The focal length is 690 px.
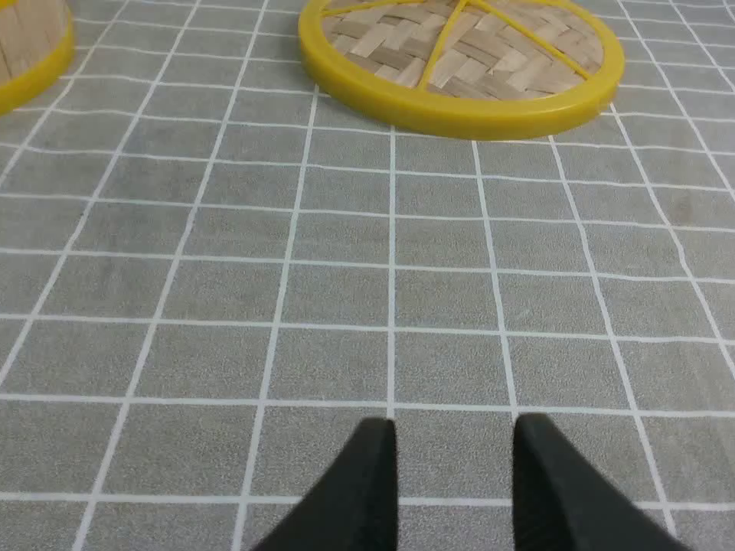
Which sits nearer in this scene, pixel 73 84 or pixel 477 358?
pixel 477 358

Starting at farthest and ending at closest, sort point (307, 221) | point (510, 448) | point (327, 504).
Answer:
point (307, 221) > point (510, 448) > point (327, 504)

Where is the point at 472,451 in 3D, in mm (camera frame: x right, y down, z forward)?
(38, 64, 248)

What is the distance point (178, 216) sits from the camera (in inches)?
13.57

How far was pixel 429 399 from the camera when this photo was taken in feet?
0.871

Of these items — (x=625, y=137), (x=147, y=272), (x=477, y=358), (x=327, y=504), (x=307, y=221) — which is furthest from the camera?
(x=625, y=137)

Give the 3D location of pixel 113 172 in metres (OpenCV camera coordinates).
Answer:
(-0.129, -0.052, 0.369)

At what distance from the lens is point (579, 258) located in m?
0.328

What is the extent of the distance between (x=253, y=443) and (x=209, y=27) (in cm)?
34.7

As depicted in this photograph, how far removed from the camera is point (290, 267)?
1.048 ft

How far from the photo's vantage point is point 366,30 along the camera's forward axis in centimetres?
45.0

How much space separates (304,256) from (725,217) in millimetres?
221

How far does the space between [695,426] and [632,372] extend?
0.032 meters

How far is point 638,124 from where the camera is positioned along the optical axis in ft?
1.386

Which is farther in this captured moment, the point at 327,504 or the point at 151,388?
the point at 151,388

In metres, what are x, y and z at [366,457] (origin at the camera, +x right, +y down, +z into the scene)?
(0.000, 0.026, 0.098)

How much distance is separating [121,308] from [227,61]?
0.225m

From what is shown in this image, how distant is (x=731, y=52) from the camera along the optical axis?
1.642ft

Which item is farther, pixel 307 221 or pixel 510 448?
pixel 307 221

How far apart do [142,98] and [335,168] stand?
13.2 cm

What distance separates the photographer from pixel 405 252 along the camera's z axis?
0.330m

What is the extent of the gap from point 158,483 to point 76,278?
0.113 meters

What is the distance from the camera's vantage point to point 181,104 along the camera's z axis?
1.379ft
